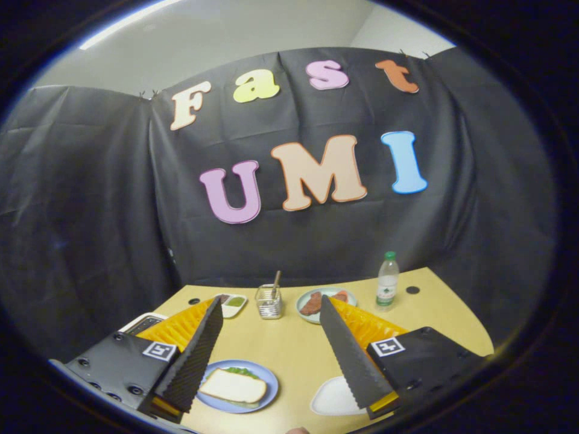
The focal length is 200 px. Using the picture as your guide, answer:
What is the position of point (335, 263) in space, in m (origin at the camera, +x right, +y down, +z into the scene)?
(0.208, 0.239, 0.854)

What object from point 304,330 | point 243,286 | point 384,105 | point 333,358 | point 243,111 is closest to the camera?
point 333,358

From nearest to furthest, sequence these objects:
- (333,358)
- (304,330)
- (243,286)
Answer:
(333,358) → (304,330) → (243,286)

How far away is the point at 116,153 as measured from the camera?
0.701 m

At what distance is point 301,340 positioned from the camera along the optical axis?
1.465ft

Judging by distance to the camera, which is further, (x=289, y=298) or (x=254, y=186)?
(x=254, y=186)

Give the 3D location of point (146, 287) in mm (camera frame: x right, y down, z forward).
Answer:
(-731, 411, 759)

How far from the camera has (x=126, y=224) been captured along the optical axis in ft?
2.457

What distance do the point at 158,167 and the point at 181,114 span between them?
396mm

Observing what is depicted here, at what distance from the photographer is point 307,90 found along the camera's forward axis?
0.729 metres

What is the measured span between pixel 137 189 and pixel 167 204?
0.208m

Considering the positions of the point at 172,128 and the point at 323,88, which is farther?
the point at 172,128

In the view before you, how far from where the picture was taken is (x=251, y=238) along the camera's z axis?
91.2cm

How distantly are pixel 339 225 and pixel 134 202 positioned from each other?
1.040 metres

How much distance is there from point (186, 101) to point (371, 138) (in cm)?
102.8

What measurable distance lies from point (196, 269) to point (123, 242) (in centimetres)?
44.3

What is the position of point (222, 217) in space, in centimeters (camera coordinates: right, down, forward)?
(-32.9, 0.3, 93.2)

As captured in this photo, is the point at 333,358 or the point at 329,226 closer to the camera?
the point at 333,358

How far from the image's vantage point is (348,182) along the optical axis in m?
0.778

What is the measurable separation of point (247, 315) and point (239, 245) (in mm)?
424

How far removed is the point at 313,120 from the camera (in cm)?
75.8

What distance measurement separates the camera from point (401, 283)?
653mm

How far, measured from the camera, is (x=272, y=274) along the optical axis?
0.920m
